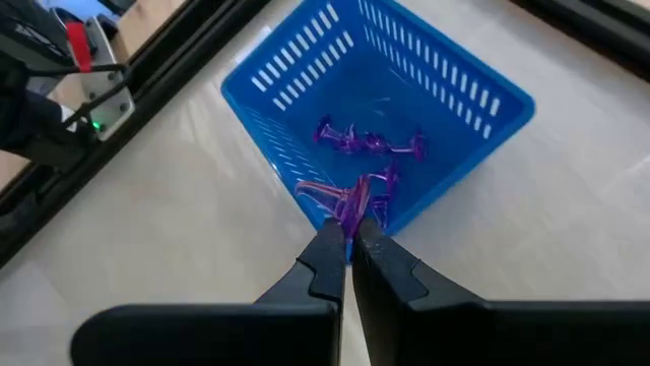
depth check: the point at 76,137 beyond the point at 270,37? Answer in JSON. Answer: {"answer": true}
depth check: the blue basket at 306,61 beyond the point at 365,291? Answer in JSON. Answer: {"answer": true}
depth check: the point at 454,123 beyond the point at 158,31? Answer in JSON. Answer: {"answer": false}
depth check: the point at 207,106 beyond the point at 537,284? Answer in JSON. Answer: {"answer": true}
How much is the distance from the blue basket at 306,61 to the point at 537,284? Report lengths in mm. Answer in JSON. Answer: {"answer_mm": 198}
